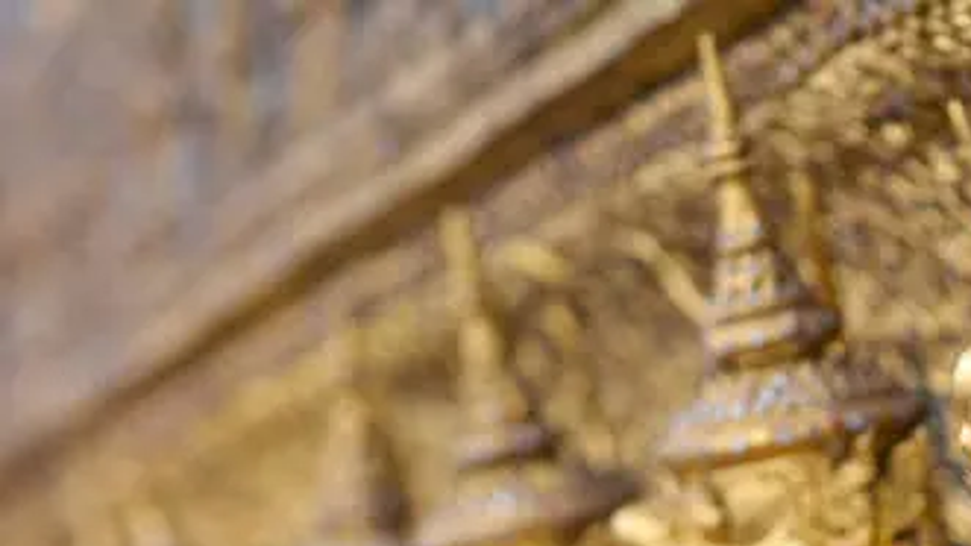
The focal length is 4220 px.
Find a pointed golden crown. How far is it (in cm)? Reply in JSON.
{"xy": [770, 333], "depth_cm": 346.8}
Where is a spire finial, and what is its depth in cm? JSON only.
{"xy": [503, 430], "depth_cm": 403.8}
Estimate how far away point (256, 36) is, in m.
5.631
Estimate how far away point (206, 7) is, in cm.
586.5
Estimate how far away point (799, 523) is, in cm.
343.9
